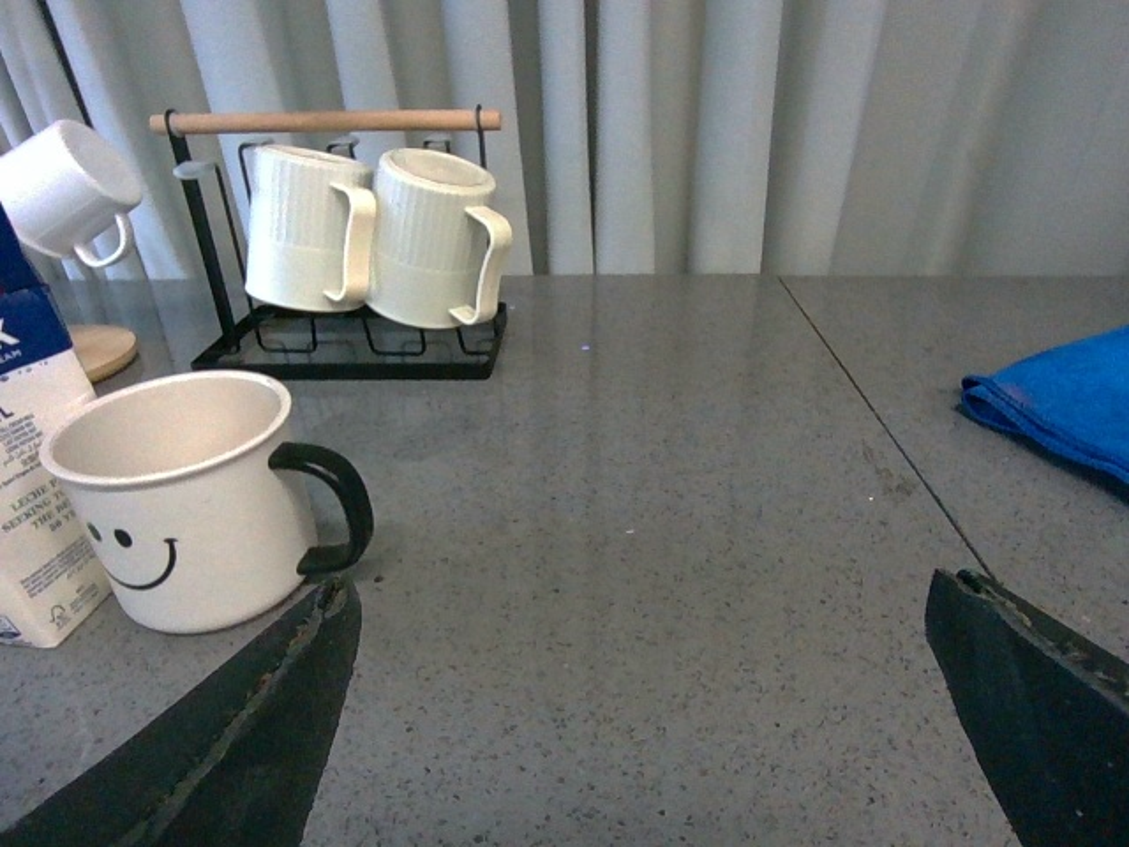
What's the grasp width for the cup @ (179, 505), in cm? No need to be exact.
9 centimeters
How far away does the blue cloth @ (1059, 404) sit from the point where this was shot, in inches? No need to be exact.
17 inches
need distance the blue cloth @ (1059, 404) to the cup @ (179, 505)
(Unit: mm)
479 millimeters
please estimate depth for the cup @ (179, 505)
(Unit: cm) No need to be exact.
26 centimeters
